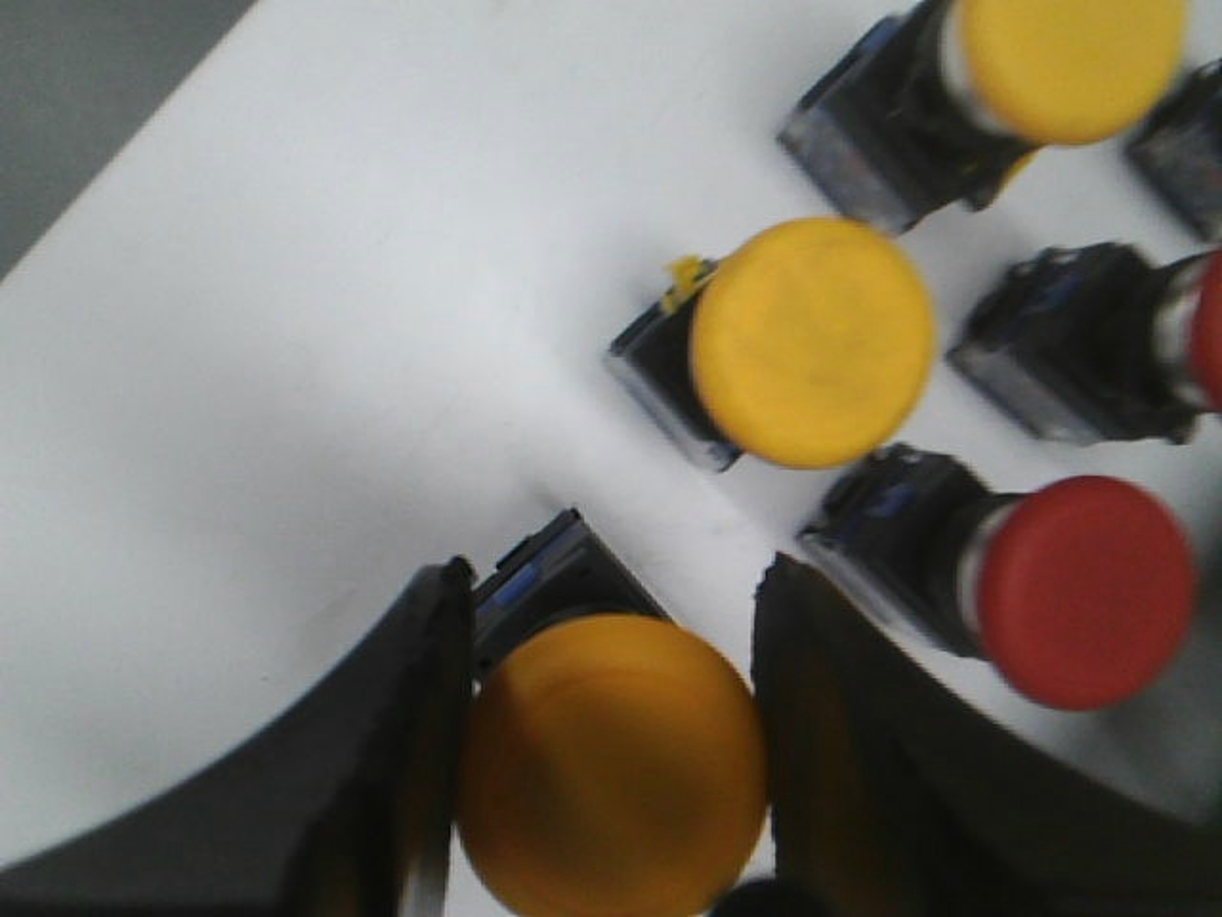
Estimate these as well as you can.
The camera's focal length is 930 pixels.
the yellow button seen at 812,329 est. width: 3.8 centimetres
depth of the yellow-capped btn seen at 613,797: 10.6 centimetres
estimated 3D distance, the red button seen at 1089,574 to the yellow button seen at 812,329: 6.0 centimetres
